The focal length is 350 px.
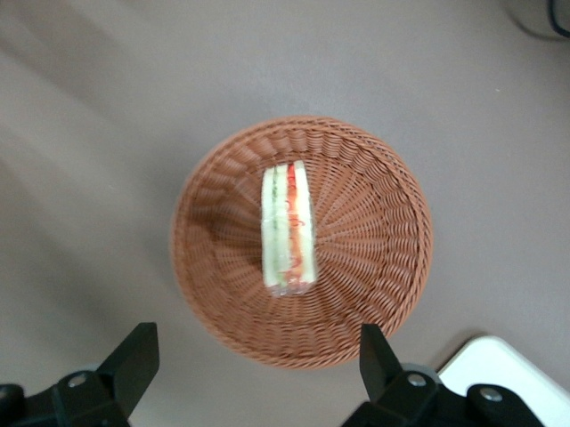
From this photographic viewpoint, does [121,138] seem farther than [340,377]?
No

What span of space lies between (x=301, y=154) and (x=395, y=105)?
0.129 metres

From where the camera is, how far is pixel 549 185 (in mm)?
432

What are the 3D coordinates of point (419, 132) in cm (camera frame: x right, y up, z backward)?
(16.2, 10.4, -42.2)

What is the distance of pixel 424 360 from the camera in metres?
0.470

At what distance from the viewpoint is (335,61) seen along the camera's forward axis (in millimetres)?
409

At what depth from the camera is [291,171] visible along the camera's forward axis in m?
0.390

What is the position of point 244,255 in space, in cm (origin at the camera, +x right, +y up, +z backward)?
(-5.4, -4.7, -43.1)

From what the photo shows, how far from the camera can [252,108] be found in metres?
0.418

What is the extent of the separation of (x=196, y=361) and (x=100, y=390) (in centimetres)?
40.6

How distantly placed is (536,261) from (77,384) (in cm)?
51.9

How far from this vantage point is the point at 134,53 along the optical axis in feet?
1.340

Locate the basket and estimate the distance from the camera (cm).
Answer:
(374,231), 42.5 cm

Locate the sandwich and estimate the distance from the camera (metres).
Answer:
[289,228], 0.344 metres

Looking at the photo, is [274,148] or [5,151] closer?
[274,148]

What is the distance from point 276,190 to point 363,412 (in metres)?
0.303

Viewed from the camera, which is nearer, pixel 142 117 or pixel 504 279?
pixel 142 117

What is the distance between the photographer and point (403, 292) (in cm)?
40.1

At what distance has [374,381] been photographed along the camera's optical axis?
0.402 ft
